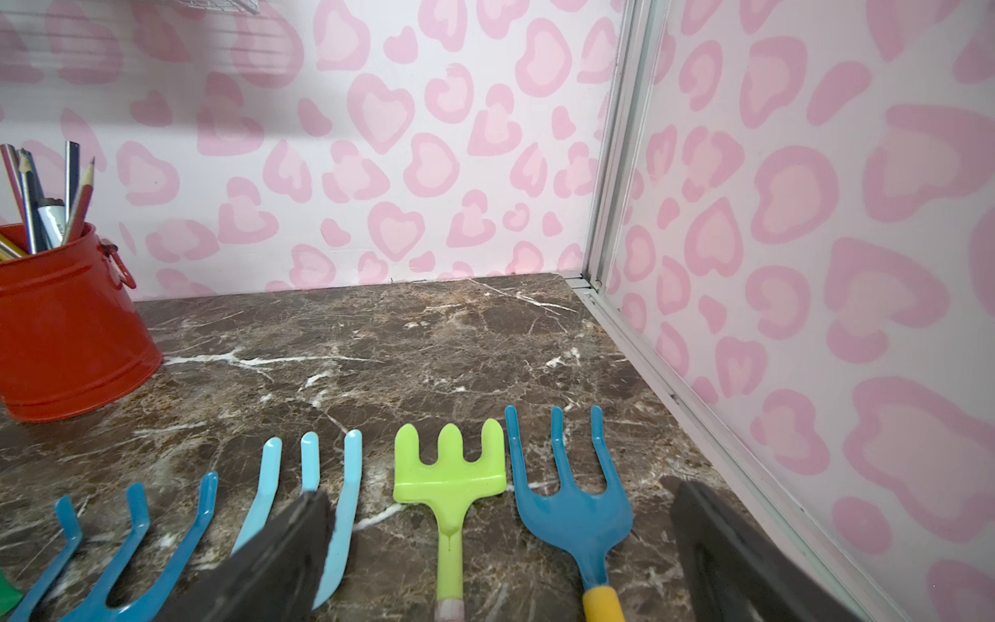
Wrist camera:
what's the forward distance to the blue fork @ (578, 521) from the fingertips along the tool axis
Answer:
Something like 7.2 centimetres.
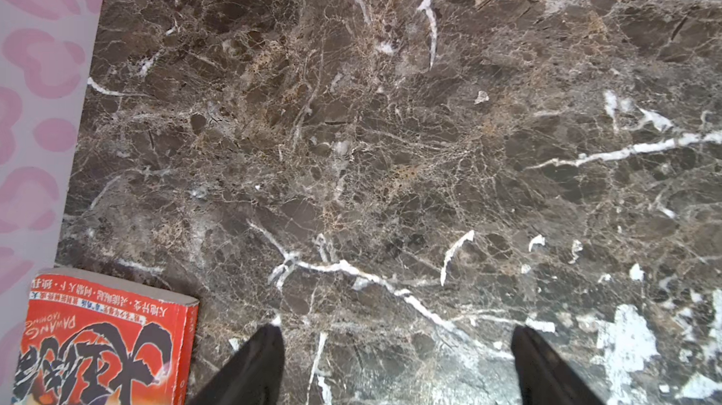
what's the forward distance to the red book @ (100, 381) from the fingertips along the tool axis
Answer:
Something like 9.7 centimetres.
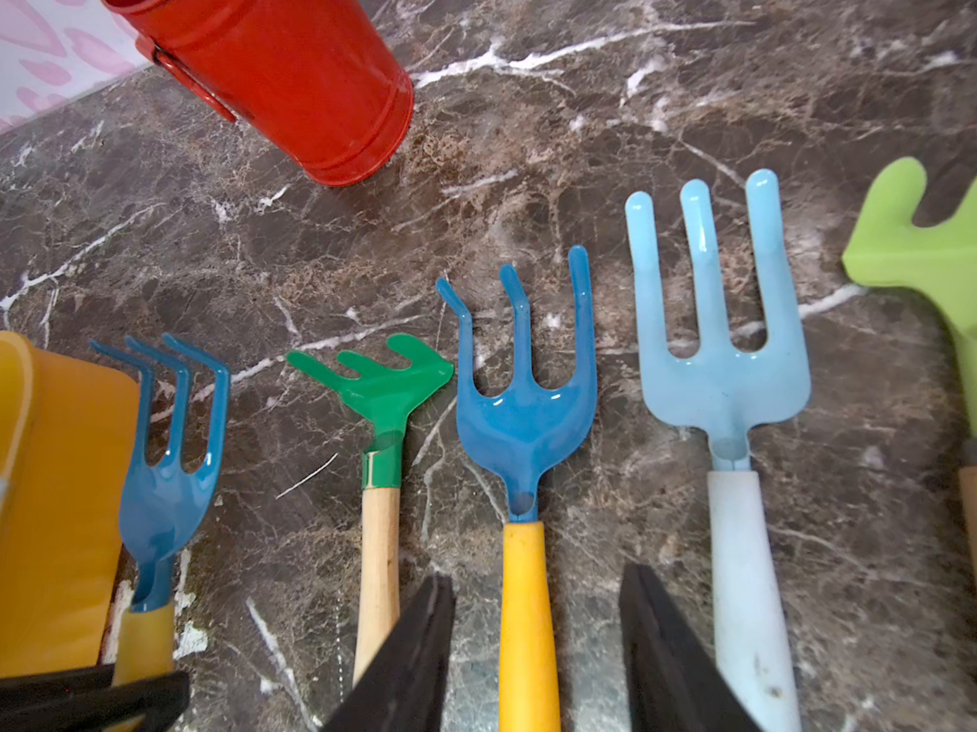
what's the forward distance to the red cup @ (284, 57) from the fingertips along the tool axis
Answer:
Something like 17.9 centimetres.
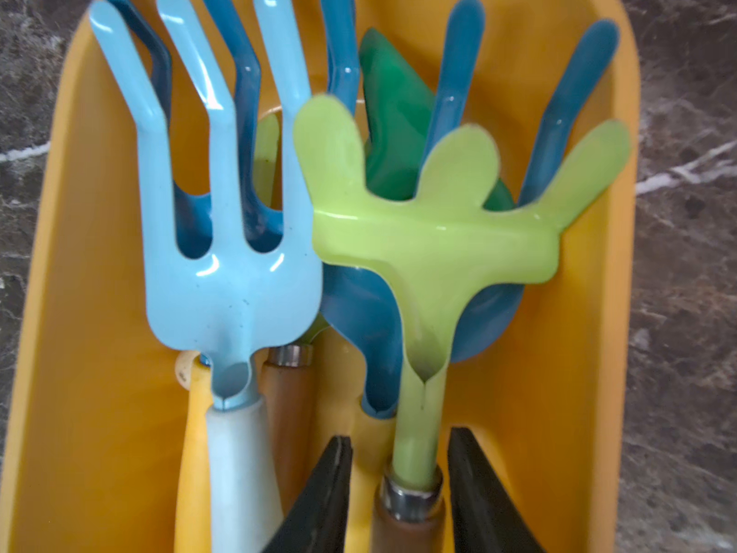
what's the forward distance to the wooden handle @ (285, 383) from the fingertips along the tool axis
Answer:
Something like 3.3 centimetres.
